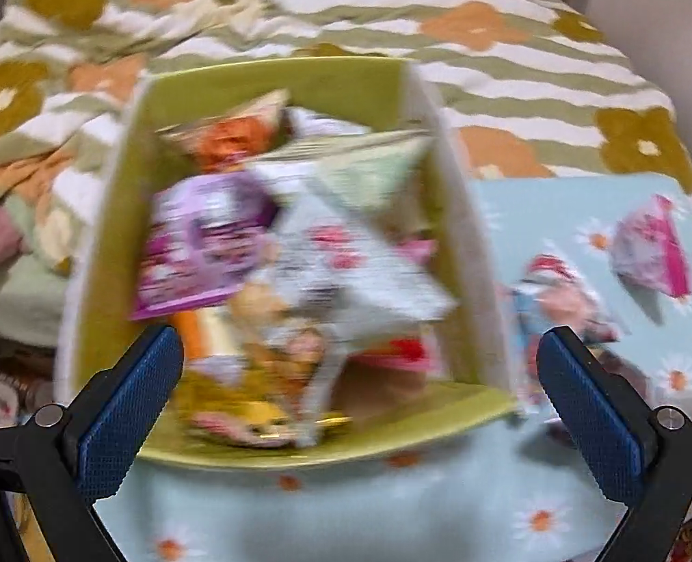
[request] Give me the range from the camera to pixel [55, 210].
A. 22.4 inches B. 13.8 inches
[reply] A. 22.4 inches
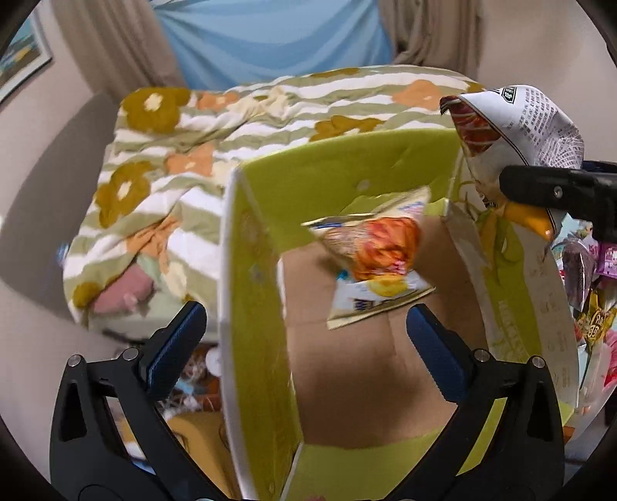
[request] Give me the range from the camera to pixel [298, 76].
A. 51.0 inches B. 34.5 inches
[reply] B. 34.5 inches
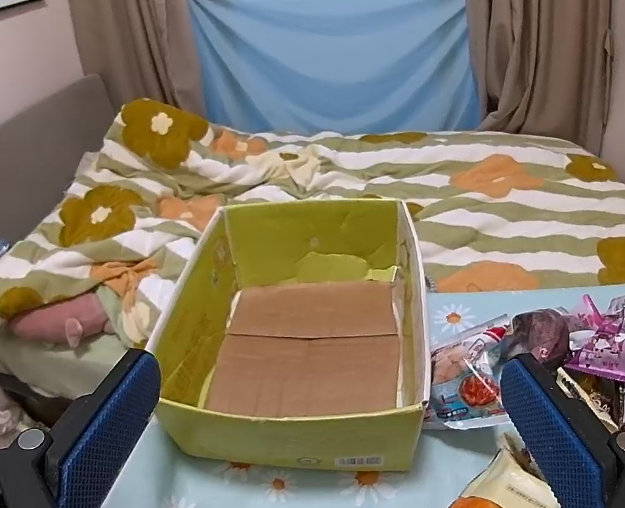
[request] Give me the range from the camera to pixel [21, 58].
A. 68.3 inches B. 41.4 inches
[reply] B. 41.4 inches
